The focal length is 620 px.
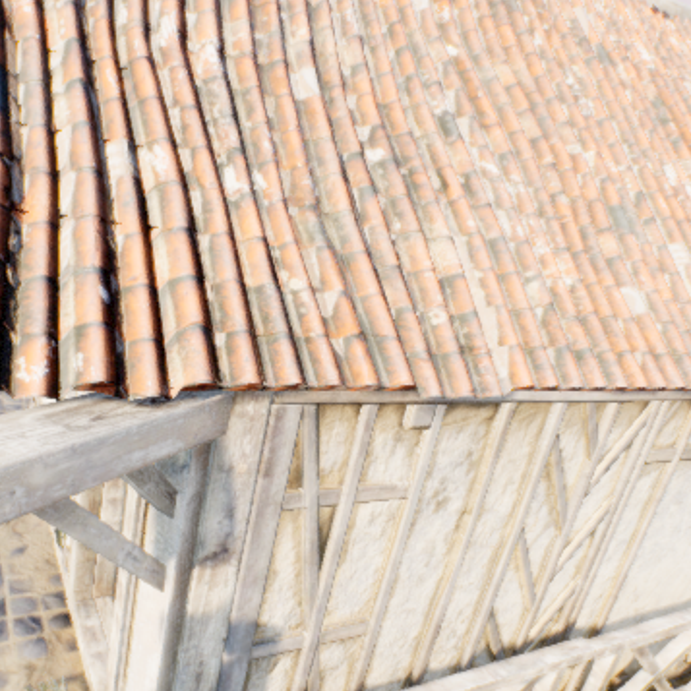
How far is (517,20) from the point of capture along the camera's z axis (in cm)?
499

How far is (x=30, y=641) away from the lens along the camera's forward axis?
4.39 metres

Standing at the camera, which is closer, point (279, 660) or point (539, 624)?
point (279, 660)

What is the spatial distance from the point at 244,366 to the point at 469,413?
1391 millimetres

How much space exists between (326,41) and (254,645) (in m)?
3.25

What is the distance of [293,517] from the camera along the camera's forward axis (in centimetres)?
283

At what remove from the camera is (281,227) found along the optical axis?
2735 millimetres

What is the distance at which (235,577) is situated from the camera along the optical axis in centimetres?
274

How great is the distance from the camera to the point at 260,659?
3.04 metres

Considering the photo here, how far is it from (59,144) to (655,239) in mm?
3944

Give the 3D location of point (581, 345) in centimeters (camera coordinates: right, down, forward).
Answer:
(126, 2, 352)

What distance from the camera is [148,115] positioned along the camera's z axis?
8.63ft

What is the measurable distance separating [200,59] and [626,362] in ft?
9.14

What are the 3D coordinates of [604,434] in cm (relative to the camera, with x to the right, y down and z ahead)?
(153, 55, 386)

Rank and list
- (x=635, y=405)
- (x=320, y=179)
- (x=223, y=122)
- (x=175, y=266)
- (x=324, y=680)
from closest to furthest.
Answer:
(x=175, y=266) → (x=223, y=122) → (x=320, y=179) → (x=324, y=680) → (x=635, y=405)

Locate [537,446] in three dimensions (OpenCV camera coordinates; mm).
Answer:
(1066, 588, 3616)

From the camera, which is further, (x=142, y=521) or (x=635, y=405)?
(x=635, y=405)

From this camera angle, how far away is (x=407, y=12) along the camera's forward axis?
13.7 feet

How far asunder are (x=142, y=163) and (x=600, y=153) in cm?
351

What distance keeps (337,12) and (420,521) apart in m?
2.99

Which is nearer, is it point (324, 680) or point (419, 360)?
point (419, 360)

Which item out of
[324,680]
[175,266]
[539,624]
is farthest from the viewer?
[539,624]

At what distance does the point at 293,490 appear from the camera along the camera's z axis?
109 inches
